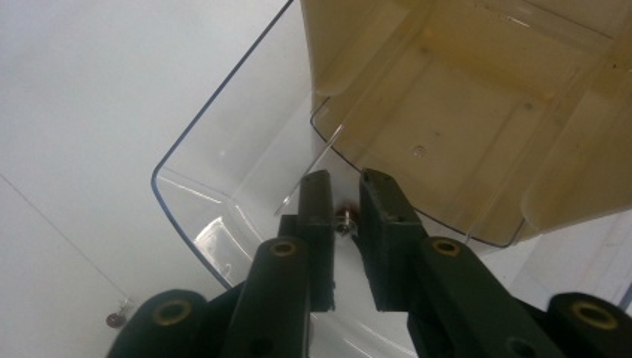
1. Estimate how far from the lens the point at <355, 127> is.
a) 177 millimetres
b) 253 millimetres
b
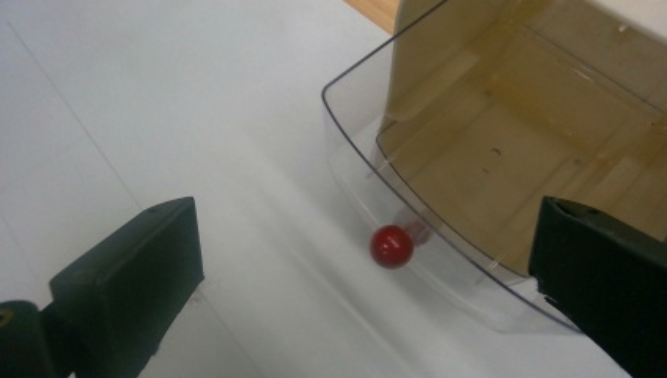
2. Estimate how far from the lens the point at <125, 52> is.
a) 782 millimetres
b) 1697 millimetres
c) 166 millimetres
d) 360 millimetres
d
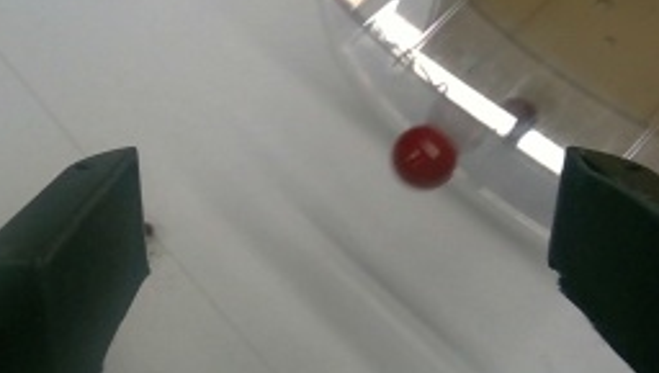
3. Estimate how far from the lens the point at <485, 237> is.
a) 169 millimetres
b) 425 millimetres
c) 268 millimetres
c
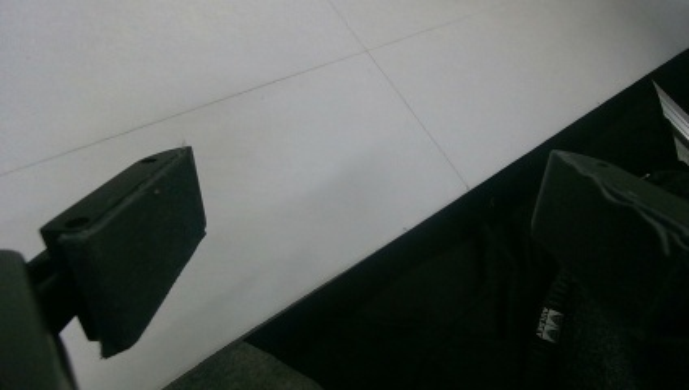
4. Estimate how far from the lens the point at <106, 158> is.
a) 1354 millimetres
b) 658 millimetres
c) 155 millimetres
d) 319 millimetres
c
